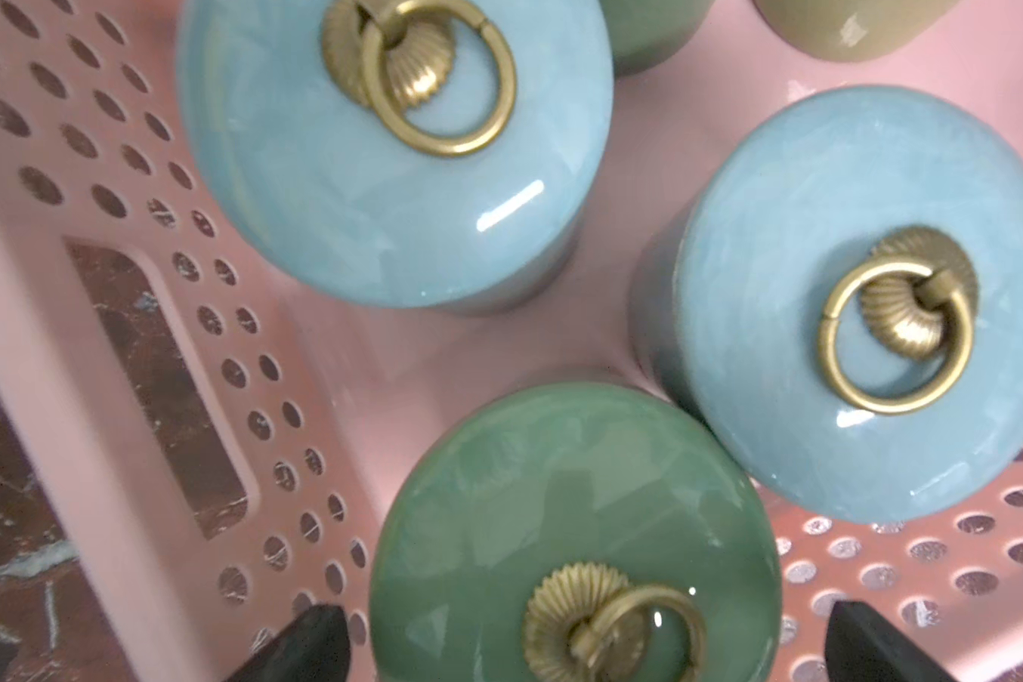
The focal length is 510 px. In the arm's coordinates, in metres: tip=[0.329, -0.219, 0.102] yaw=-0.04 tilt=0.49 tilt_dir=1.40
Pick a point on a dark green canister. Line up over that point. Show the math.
Dark green canister: at (567, 513)
Going straight down, the gripper lands at: (586, 623)
Gap right in the picture ≈ -0.004 m
Gap up in the picture ≈ 0.021 m
Picture right, in the arm's axes = (cos(yaw), sin(yaw)) = (cos(-0.04), sin(-0.04)) = (0.999, -0.040)
Picture up, in the arm's axes = (-sin(yaw), cos(yaw)) = (0.040, 0.999)
Move = gap right · picture right + gap up · picture up = -0.004 · (0.999, -0.040) + 0.021 · (0.040, 0.999) = (-0.003, 0.021) m
Target = tip + move = (0.329, -0.219) + (-0.003, 0.021) = (0.326, -0.198) m
Distance to move = √((-0.003)² + 0.021²) = 0.021 m
Lined up to begin with (within 0.02 m)? 0.021 ≥ 0.02, so no
